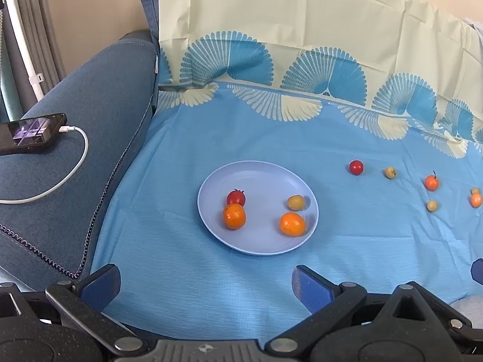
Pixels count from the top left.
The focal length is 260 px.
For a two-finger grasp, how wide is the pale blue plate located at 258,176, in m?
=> Somewhere near 0.196 m.
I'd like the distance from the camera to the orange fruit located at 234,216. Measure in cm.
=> About 38.4 cm from the camera.
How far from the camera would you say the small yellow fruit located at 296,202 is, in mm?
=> It's 418 mm away.
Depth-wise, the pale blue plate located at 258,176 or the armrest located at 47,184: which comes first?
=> The armrest, by the look of it.
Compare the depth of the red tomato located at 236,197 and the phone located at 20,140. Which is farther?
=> The red tomato lies farther out.
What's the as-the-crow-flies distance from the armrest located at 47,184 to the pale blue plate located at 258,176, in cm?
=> Estimated: 34.5 cm.
